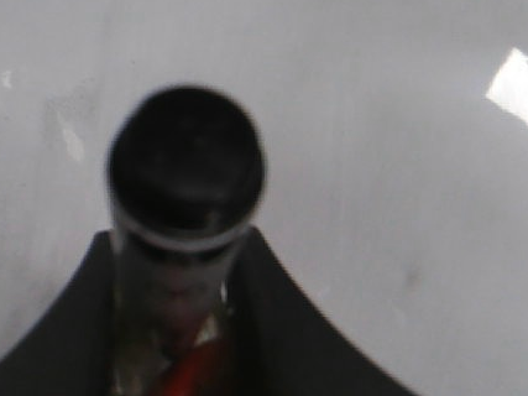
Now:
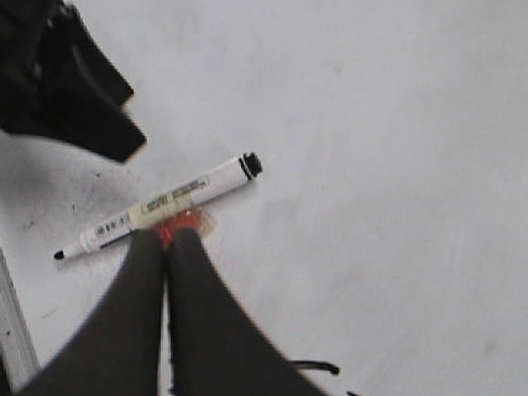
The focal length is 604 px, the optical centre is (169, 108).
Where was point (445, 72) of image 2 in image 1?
out of view
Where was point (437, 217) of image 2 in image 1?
[305, 79]
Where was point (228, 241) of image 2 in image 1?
out of view
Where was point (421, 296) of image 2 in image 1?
[294, 204]
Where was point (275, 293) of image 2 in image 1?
[74, 239]
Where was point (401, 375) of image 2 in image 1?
hidden
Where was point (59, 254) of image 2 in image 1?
out of view
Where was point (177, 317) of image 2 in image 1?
on the gripper
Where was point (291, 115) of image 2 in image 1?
out of view
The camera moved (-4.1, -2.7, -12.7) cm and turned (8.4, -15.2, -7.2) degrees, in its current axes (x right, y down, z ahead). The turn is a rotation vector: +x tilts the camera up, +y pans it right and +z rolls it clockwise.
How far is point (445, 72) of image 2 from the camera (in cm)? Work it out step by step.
Same point in image 1: out of view, so can't triangulate
Depth ~ 32.9 cm
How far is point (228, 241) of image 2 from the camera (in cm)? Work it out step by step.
Same point in image 1: out of view, so can't triangulate
Depth ~ 34.0 cm
